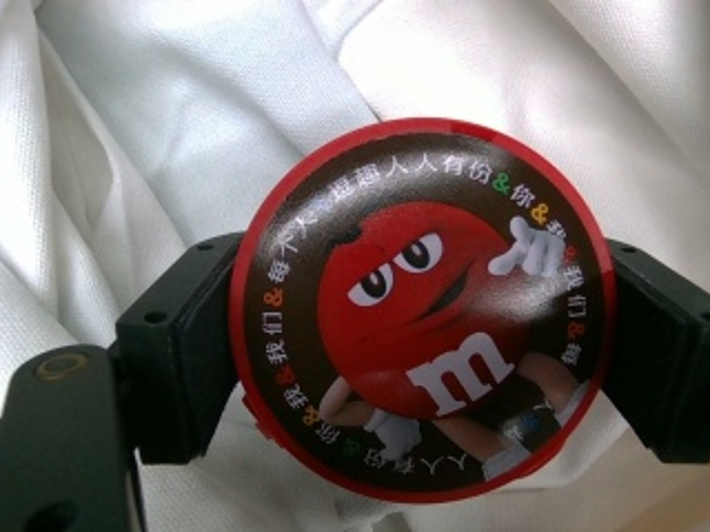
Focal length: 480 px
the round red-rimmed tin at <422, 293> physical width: 0.064 m.
